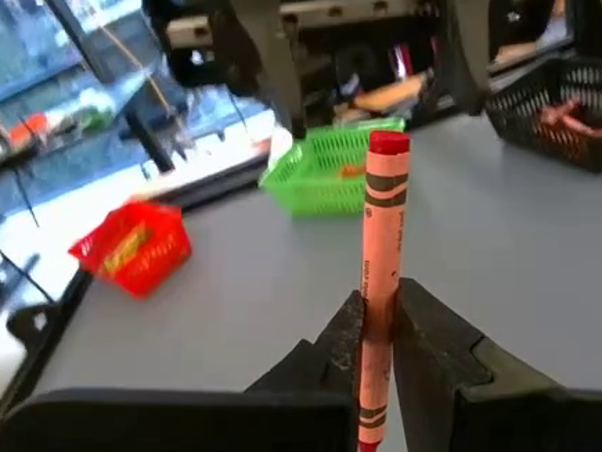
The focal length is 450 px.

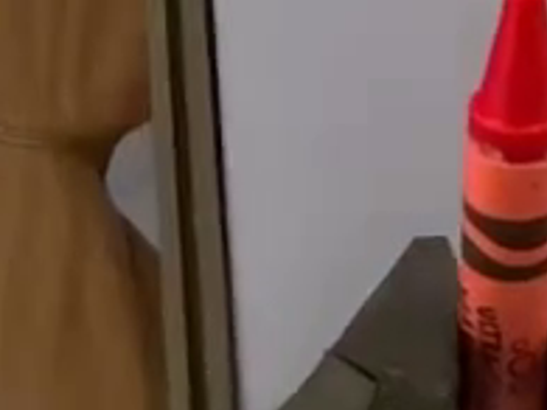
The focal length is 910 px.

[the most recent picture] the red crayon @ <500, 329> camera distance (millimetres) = 80
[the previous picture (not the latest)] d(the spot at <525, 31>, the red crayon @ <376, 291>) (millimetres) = 188
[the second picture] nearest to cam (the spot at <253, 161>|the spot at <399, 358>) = spot at <399, 358>
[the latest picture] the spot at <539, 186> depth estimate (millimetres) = 73
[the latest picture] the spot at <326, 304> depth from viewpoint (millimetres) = 260
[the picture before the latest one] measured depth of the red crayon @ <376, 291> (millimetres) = 93
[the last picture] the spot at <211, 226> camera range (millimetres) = 274
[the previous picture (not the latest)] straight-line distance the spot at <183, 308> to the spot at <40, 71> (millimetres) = 3240
